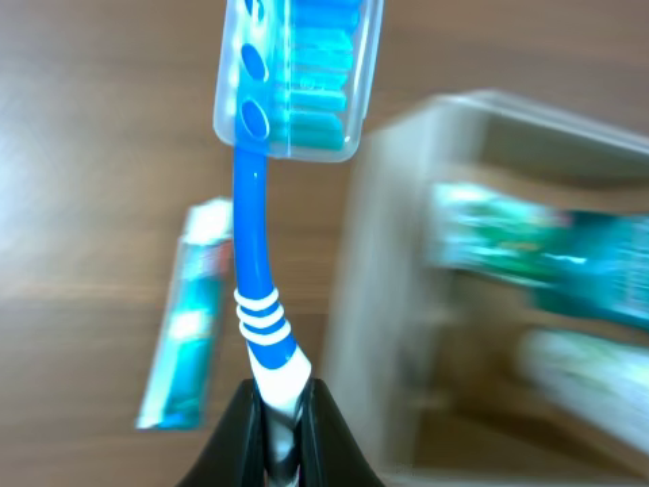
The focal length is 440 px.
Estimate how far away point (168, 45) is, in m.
0.275
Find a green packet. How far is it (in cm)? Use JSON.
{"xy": [172, 405], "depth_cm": 27.3}
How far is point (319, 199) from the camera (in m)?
0.299
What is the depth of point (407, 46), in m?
0.309
